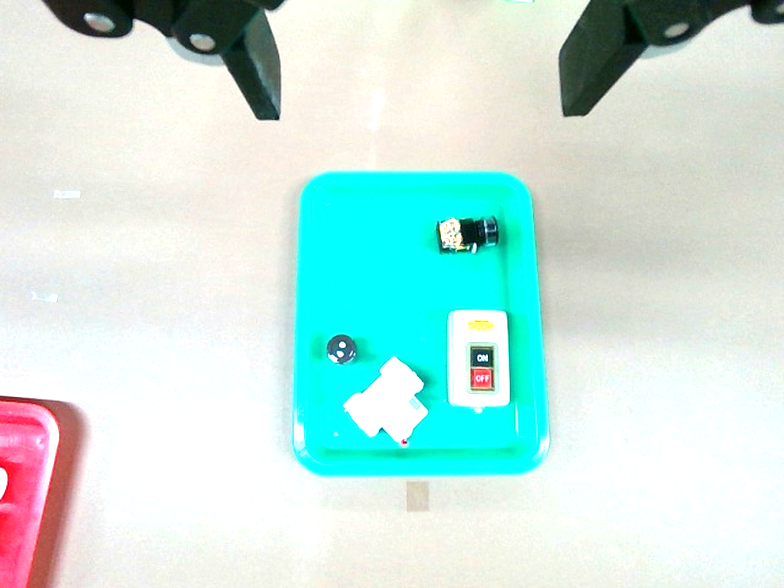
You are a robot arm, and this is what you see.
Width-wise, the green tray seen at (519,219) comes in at 260 millimetres.
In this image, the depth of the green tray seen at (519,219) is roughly 533 millimetres.
